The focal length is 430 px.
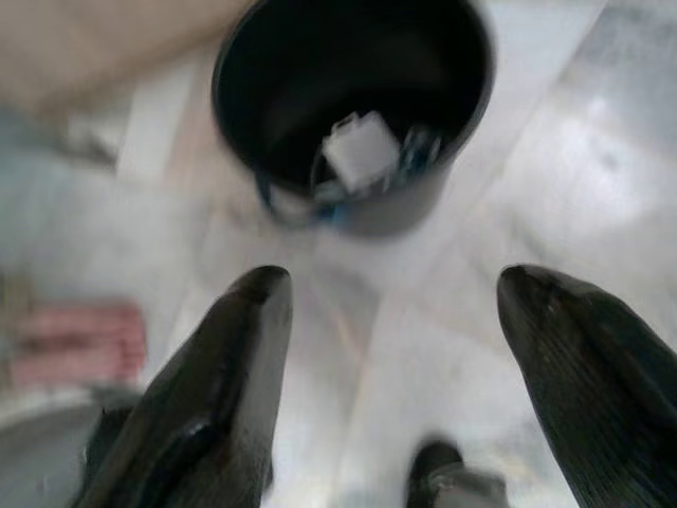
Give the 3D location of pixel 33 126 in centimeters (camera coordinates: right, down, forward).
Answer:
(-64.3, -26.3, 90.3)

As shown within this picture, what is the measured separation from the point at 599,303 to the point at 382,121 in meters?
0.662

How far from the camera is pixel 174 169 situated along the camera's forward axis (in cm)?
81.2

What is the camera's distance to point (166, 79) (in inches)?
33.53

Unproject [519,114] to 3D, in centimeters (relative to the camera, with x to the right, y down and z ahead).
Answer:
(29.1, -21.7, 68.4)

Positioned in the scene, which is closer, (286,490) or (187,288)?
(286,490)

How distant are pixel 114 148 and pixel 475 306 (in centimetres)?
73.9

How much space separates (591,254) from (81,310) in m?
0.826

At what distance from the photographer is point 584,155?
2.153 ft

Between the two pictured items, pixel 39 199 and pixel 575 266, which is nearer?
pixel 575 266

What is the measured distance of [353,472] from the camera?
0.627 metres

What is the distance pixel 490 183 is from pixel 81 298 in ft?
2.497

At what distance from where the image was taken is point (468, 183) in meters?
0.679

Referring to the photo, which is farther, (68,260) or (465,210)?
(68,260)

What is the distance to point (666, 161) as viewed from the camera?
24.94 inches

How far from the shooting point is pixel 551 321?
7.7cm

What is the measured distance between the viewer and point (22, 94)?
77.4 centimetres

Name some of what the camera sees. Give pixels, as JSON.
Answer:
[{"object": "bin", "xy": [353, 101]}]
